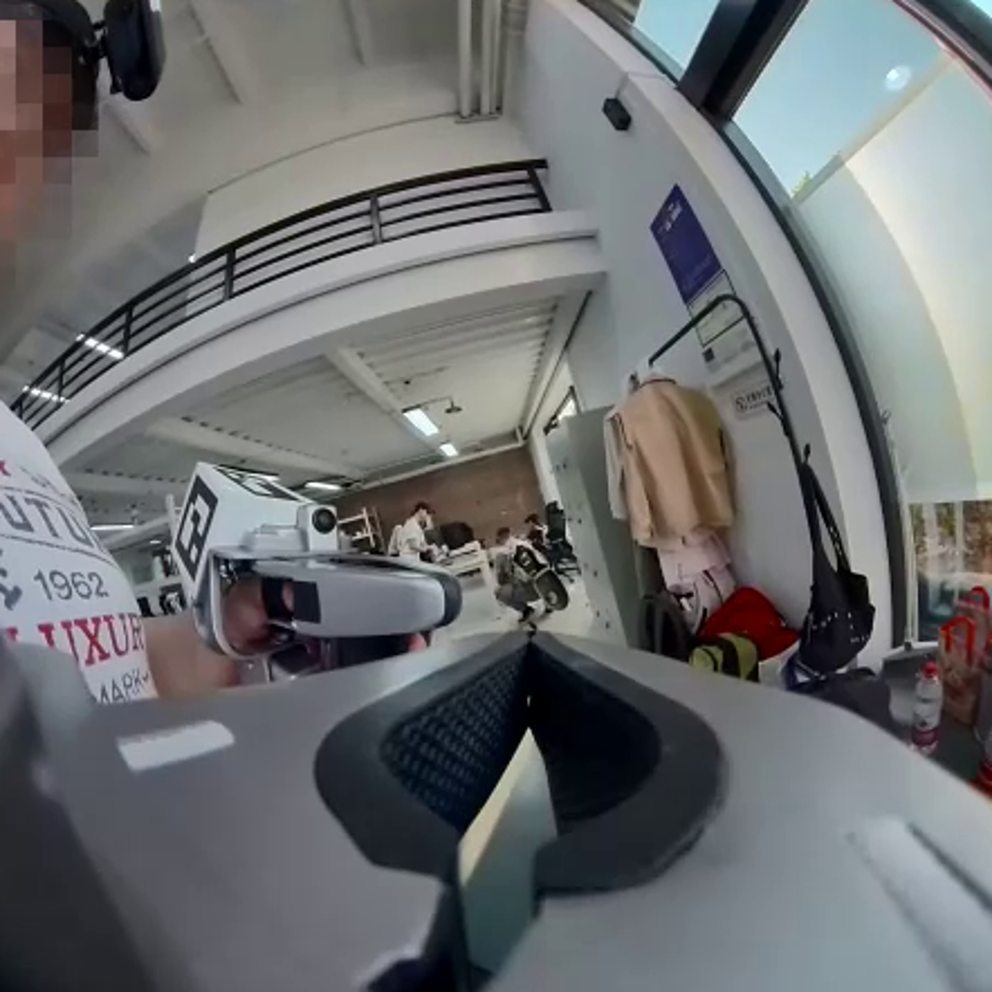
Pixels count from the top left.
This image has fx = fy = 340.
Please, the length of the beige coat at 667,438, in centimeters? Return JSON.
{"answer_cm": 73}
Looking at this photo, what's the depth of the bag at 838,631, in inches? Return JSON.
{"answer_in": 27}
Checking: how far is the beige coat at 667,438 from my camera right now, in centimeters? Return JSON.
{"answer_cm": 147}
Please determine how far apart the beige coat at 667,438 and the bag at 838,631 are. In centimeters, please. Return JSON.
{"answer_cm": 100}
